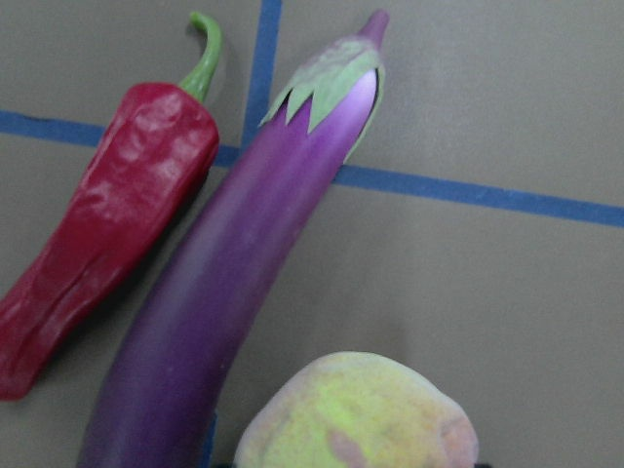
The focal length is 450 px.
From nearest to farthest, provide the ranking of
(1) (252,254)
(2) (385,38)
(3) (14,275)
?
(1) (252,254) → (3) (14,275) → (2) (385,38)

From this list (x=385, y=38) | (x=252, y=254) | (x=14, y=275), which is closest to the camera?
(x=252, y=254)

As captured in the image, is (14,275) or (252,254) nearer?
(252,254)

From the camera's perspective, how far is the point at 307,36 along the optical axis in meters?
0.216

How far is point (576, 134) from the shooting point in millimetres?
221

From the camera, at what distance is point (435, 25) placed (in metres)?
0.223

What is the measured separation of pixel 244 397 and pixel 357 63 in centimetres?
14.5

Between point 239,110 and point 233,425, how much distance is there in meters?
0.138

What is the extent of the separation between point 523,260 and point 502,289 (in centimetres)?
1.7

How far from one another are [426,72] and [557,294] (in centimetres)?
12.2

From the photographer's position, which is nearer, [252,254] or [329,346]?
[252,254]

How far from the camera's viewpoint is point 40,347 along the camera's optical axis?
0.163 m

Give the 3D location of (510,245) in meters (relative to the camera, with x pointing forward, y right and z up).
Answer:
(0.209, 0.092, -0.006)

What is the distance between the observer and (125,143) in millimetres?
166

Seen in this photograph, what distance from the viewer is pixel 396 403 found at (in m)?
0.142

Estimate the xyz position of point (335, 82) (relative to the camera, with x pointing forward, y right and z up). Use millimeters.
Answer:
(176, 9, 59)

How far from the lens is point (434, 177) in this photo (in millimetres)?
211

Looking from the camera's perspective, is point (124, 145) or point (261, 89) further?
point (261, 89)

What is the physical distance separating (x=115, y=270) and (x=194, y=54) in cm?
10.8

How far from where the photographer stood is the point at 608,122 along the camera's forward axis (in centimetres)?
22.3

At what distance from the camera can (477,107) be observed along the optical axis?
0.218 meters

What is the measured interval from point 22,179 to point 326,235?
0.437 feet

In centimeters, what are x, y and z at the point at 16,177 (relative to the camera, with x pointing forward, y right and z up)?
(19.3, -12.7, 2.3)
